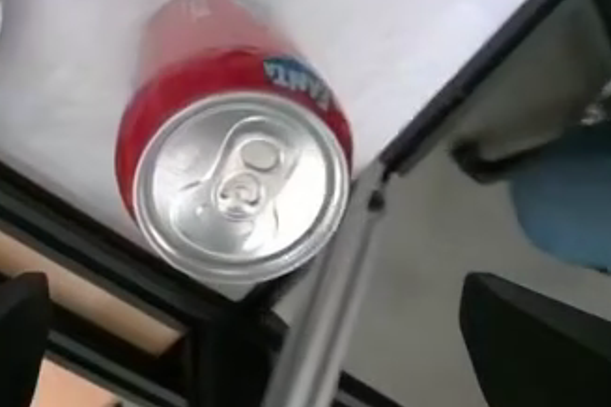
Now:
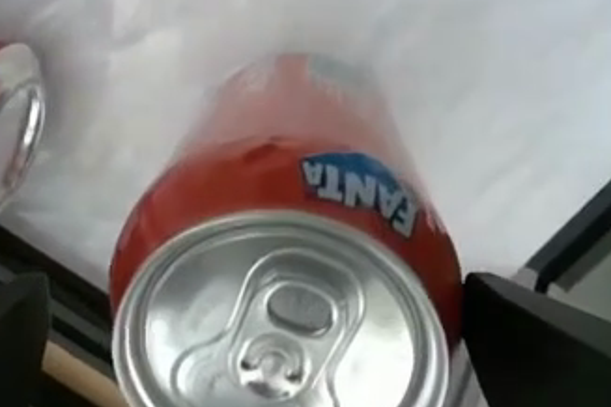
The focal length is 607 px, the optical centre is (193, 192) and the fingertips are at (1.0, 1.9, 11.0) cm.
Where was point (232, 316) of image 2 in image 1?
[215, 163]
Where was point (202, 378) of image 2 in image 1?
[190, 209]
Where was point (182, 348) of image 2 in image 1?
[175, 182]
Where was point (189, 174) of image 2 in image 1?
[186, 68]
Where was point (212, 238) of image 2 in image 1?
[204, 111]
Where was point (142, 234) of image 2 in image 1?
[152, 111]
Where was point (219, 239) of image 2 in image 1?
[208, 112]
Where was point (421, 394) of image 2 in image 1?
[324, 210]
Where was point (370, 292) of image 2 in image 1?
[304, 143]
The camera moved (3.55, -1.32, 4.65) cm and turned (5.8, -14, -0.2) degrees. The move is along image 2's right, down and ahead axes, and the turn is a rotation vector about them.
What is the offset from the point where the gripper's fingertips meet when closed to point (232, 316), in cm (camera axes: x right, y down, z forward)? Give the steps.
In image 1: (215, 163)
Lens distortion: small
Without the rotation = (215, 163) rotated by (-5.8, 14, 0.2) degrees = (368, 225)
Disparity in x = 368 − 232 = 136 px
Pixels from centre = 368 − 193 = 175 px
Depth = (focal length × move right − pixels from centre × move ahead) / disparity = (607 × 3.55 − 175 × 4.65) / 136 = (2154.85 − 813.75) / 136 = 1341.1 / 136 = 9.9 cm
Right of the camera = (x − centre x) × depth / focal length = (232 − 193) × 9.9 / 607 = 0.6 cm
Down from the camera = (y − centre y) × depth / focal length = (316 − 192) × 9.9 / 607 = 2.0 cm
From the fingertips = (right, down, depth) − fingertips = (0.6, 2.0, 9.9) − (1.0, 1.9, 11.0) = (-0.4, 0.1, -1.1) cm
Between the fingers? yes
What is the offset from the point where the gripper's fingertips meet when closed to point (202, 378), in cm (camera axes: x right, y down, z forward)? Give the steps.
In image 1: (190, 209)
Lens distortion: small
Without the rotation = (190, 209) rotated by (-5.8, 14, 0.2) degrees = (342, 273)
Disparity in x = 342 − 202 = 140 px
Pixels from centre = 342 − 193 = 149 px
Depth = (focal length × move right − pixels from centre × move ahead) / disparity = (607 × 3.55 − 149 × 4.65) / 140 = (2154.85 − 692.85) / 140 = 1462 / 140 = 10.4 cm
Right of the camera = (x − centre x) × depth / focal length = (202 − 193) × 10.4 / 607 = 0.2 cm
Down from the camera = (y − centre y) × depth / focal length = (378 − 192) × 10.4 / 607 = 3.2 cm
From the fingertips = (right, down, depth) − fingertips = (0.2, 3.2, 10.4) − (1.0, 1.9, 11.0) = (-0.8, 1.3, -0.6) cm
Between the fingers? maybe
